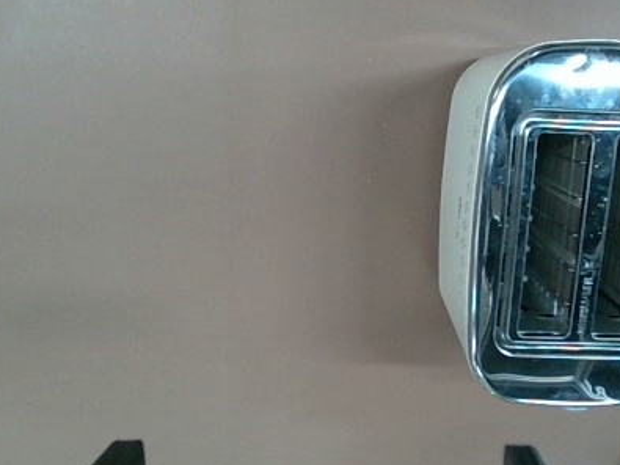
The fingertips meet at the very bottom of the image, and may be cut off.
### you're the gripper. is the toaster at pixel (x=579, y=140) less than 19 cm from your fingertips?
Nope.

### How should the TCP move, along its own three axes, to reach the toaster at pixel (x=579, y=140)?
Right: 15.0 cm / up: 9.5 cm / forward: 24.3 cm.

